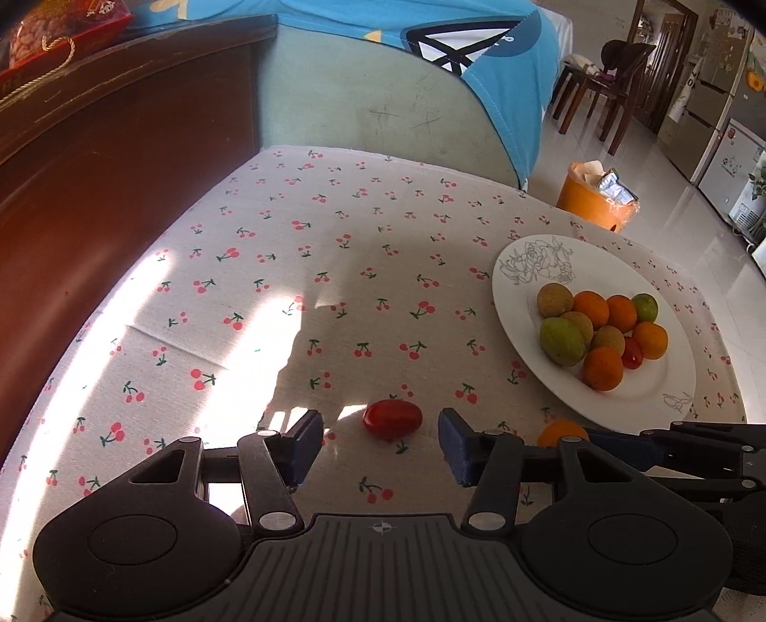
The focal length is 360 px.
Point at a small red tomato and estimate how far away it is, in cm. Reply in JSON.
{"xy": [392, 419], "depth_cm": 18.0}
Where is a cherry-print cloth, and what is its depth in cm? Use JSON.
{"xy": [325, 279], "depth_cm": 25.4}
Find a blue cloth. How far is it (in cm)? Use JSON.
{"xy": [514, 72], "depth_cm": 26.5}
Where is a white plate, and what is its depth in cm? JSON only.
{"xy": [655, 394], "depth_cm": 21.6}
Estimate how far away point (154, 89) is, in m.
0.184
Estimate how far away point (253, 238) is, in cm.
27.2
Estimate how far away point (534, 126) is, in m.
0.309
